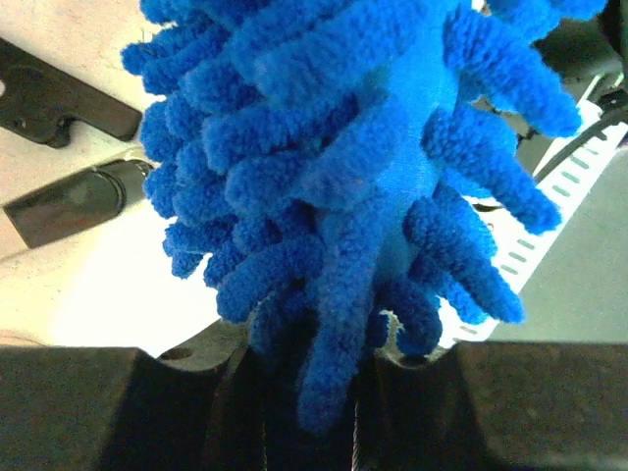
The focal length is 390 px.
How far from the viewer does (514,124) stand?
24.1 centimetres

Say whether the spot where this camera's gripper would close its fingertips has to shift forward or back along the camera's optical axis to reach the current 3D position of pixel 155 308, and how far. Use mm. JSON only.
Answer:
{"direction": "forward", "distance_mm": 121}

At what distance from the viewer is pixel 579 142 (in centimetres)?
22.5

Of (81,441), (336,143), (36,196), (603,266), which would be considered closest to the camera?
(81,441)

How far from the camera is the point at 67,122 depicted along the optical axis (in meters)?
0.22

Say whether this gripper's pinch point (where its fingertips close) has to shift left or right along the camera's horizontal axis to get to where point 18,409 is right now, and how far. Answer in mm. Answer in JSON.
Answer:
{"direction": "left", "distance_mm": 22}

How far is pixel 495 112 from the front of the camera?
0.779ft

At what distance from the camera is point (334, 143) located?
6.7 centimetres

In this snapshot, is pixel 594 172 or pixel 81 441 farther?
pixel 594 172

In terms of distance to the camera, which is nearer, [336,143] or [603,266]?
[336,143]

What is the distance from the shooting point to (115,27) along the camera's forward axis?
0.712 feet

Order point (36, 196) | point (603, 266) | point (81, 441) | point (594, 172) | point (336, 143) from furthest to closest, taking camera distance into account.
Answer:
point (603, 266)
point (594, 172)
point (36, 196)
point (336, 143)
point (81, 441)

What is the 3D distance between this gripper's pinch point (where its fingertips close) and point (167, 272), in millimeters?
151

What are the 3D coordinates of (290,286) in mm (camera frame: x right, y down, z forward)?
(-5, 11, 81)

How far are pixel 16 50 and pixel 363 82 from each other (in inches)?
9.36

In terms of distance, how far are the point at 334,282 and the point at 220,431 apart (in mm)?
31

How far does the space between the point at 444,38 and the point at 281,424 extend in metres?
0.09

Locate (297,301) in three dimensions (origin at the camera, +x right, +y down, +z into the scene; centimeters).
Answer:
(-0.3, 1.4, 8.1)

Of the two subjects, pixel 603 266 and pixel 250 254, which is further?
pixel 603 266

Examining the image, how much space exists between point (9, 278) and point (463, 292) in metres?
0.29

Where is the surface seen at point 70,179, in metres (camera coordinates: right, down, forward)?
(-0.118, -0.027, 0.185)

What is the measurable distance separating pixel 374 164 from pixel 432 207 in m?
0.02

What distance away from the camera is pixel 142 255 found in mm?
258

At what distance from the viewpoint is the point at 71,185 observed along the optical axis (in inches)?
7.31

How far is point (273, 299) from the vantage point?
0.08 meters

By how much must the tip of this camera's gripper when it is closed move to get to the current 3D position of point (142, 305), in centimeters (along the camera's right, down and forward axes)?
(-11.8, 3.2, 12.0)

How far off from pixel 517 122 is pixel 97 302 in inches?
11.91
